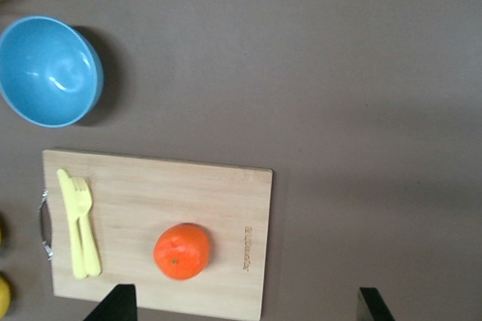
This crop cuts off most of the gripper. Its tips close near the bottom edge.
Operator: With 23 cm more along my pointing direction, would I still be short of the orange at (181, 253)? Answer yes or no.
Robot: yes
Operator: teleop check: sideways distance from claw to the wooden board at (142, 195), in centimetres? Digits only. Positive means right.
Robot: -17.5
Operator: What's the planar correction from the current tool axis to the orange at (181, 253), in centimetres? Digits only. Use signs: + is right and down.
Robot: -10.8, 8.1
